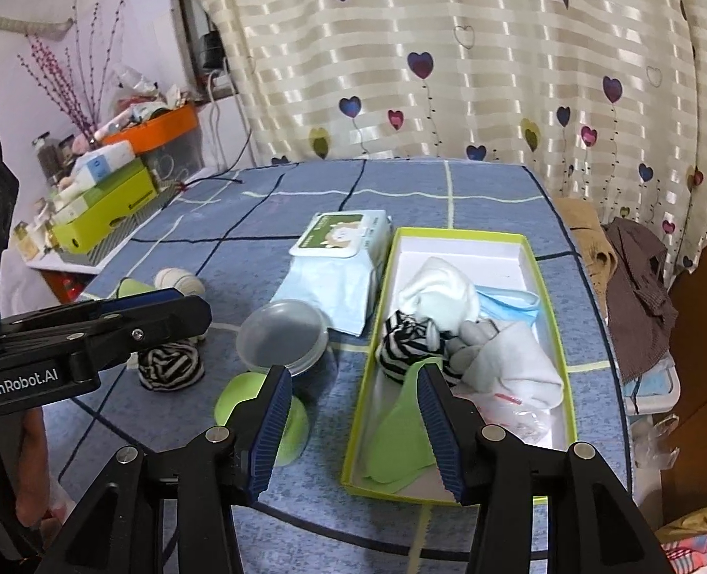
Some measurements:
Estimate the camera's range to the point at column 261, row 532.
around 16.6 centimeters
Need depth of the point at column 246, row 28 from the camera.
around 51.1 centimeters
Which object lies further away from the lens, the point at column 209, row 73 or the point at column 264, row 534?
the point at column 209, row 73
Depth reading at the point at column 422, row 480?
around 18.3 centimeters
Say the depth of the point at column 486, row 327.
around 22.8 centimeters
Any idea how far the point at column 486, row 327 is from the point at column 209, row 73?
around 93.1 centimeters
